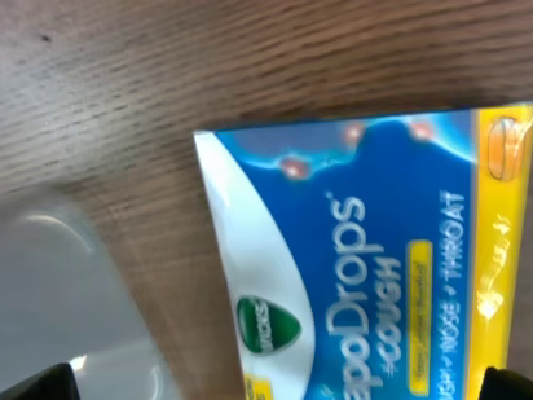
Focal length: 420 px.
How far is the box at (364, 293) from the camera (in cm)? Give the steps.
Real size ≈ 7.8 cm
Opposite edges: (232, 305), (514, 281)
Apparent size = sqrt((514 - 232)^2 + (305 - 281)^2) = 283 px
Depth = focal length * real size / apparent size = 420 * 7.8 / 283 = 11.6 cm
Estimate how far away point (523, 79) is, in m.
0.12
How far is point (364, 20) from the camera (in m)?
0.12
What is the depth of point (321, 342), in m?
0.12
